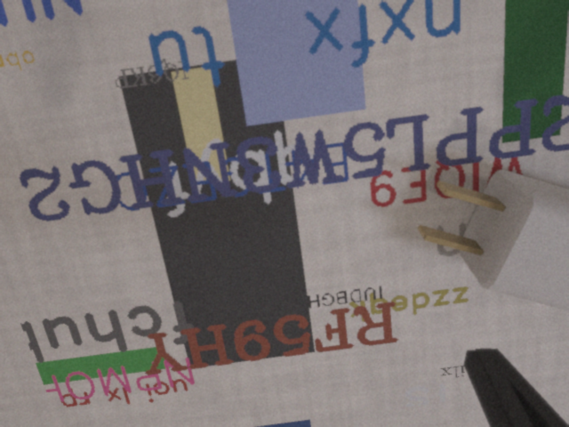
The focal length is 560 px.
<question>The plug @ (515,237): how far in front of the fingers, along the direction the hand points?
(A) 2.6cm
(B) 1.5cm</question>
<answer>A</answer>
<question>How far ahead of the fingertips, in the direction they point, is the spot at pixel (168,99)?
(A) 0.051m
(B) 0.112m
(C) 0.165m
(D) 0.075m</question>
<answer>A</answer>
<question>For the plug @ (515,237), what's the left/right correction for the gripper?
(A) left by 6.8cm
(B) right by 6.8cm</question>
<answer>B</answer>
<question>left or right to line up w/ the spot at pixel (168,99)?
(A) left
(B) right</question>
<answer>A</answer>
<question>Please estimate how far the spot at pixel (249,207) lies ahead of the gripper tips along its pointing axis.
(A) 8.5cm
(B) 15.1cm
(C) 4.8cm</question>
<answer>C</answer>
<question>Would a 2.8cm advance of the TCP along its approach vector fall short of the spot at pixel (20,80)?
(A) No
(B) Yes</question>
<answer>B</answer>
